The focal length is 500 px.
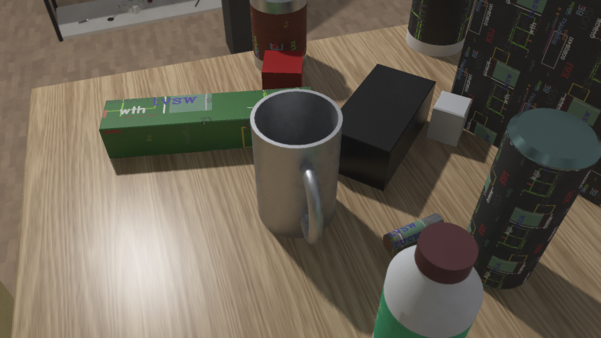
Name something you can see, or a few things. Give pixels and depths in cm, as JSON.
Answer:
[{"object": "battery", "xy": [408, 233], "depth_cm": 39.3}, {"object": "box", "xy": [180, 123], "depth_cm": 45.0}, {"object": "block", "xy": [382, 124], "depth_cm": 43.1}, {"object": "mug", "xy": [296, 162], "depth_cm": 34.5}]

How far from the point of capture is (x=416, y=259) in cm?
26.2

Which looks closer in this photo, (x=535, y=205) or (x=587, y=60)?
(x=535, y=205)

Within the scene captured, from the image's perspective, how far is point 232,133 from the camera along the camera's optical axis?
0.47 m

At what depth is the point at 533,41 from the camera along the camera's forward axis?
1.319ft

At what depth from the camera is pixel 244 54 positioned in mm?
593

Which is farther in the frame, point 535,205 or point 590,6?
point 590,6

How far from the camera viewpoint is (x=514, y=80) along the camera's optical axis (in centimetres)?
43.2

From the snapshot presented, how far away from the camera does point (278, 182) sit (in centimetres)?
36.3

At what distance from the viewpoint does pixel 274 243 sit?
15.86 inches

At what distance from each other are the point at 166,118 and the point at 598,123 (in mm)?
360

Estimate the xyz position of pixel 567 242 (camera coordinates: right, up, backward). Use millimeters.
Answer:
(215, -59, -404)

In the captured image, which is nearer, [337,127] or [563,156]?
[563,156]

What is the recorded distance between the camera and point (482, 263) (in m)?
0.36

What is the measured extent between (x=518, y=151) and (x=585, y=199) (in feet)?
0.63

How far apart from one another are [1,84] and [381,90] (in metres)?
1.73

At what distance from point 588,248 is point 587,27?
0.559 feet

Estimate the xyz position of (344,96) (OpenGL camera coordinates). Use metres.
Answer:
(0.047, 0.077, -0.537)
